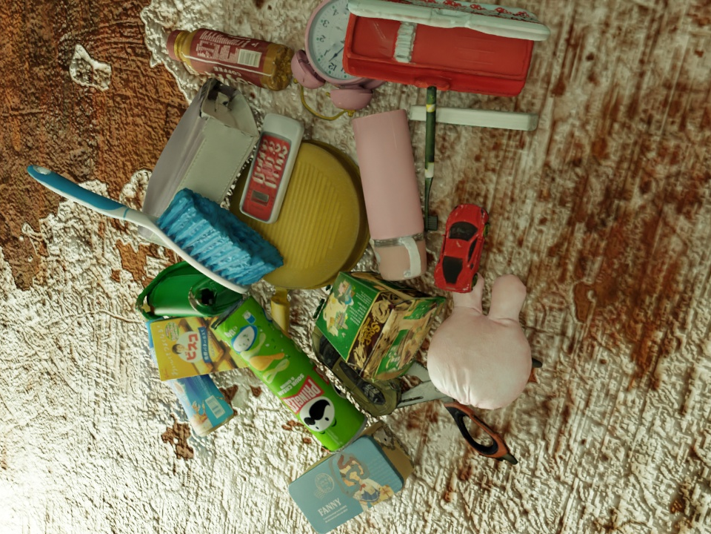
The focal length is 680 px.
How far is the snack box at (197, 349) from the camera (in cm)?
98.2
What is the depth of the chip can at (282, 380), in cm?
90.4
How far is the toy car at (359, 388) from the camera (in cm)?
90.0
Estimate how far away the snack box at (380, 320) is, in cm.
84.2
